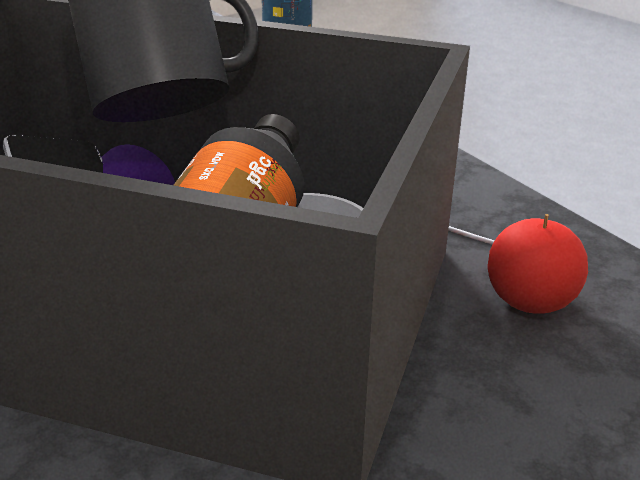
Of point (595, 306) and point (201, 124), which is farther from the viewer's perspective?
point (201, 124)

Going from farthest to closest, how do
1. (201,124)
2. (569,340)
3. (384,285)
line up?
(201,124) → (569,340) → (384,285)

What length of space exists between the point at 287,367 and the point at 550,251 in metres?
0.229

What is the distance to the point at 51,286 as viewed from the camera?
1.447 ft

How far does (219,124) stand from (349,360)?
30.5 centimetres

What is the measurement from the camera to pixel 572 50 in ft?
11.348

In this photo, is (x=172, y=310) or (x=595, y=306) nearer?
(x=172, y=310)

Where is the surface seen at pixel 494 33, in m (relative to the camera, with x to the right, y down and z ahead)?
(0.762, -0.901, 3.626)

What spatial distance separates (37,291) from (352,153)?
27.1 cm

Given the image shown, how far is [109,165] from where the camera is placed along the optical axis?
621 mm

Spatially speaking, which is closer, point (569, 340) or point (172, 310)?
point (172, 310)

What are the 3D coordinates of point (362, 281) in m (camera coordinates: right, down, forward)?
(0.019, 0.019, 0.377)

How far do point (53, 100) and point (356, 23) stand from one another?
3.159 metres

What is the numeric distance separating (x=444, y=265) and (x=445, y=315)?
2.52 inches

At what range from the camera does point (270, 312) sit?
403 millimetres

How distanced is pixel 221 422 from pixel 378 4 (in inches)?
146.57

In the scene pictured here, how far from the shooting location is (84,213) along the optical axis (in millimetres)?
407

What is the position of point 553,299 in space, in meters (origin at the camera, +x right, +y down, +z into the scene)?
(0.159, 0.040, 0.565)

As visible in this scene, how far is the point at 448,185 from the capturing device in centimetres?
59.6

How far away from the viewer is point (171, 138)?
67.3 cm

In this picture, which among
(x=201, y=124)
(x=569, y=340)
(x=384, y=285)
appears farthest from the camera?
(x=201, y=124)

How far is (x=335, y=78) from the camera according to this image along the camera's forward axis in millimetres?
602

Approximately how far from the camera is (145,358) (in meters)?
0.447
